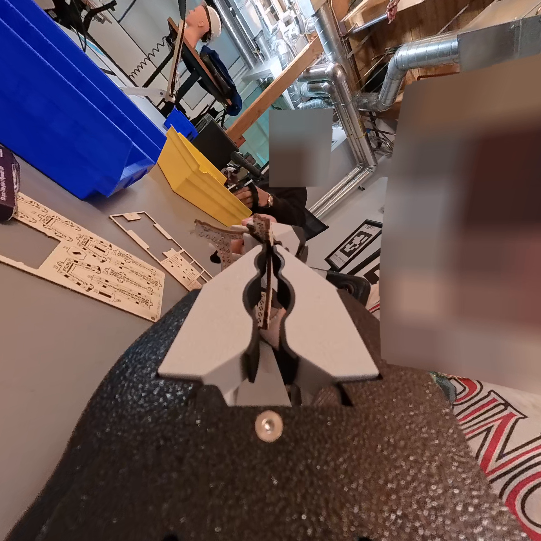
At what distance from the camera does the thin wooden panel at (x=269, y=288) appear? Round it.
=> The thin wooden panel at (x=269, y=288) sits about 6in away.
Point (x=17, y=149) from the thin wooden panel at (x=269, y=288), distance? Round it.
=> Somewhere around 13in.
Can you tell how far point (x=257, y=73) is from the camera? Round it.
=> Point (x=257, y=73) sits about 195in away.
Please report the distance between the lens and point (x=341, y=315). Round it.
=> Depth: 3in.
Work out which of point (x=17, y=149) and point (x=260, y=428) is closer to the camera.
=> Point (x=260, y=428) sits closer.
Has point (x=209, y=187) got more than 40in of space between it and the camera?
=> No.
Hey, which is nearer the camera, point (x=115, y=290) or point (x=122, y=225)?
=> Point (x=115, y=290) is closer to the camera.
